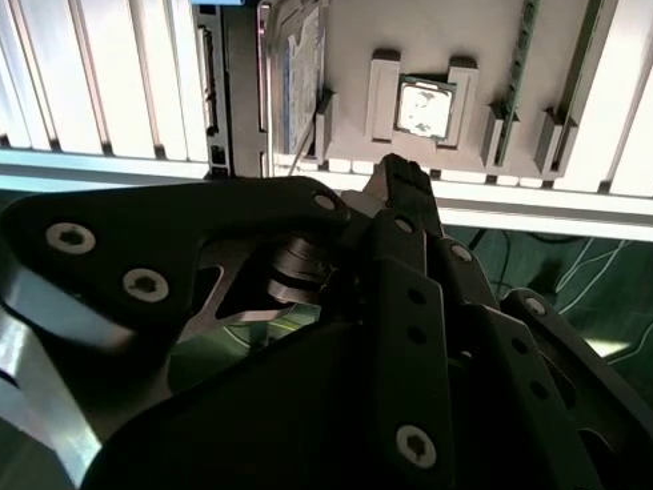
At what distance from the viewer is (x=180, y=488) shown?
0.059m

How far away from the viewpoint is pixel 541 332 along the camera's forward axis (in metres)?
0.109

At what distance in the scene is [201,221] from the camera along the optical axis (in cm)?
9.2

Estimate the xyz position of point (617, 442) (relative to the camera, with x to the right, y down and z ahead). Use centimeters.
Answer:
(5.2, 3.5, 9.1)

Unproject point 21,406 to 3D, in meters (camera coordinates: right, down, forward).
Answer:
(-0.047, 0.025, 0.085)

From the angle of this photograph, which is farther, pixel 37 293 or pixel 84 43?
pixel 84 43

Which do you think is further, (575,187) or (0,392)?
(575,187)

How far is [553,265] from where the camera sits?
1.412 m

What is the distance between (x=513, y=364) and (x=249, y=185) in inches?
2.36

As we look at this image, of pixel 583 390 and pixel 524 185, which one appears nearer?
pixel 583 390

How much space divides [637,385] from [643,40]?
1.671 metres

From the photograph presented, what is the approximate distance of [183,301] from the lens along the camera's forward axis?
0.248 feet

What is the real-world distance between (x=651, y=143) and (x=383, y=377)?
34.5 cm

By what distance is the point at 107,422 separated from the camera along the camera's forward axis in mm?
71

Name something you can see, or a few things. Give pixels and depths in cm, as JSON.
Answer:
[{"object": "disk", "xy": [271, 57], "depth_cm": 19.0}]

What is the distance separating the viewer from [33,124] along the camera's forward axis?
389 mm

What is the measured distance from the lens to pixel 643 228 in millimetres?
369

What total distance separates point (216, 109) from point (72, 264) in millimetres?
134
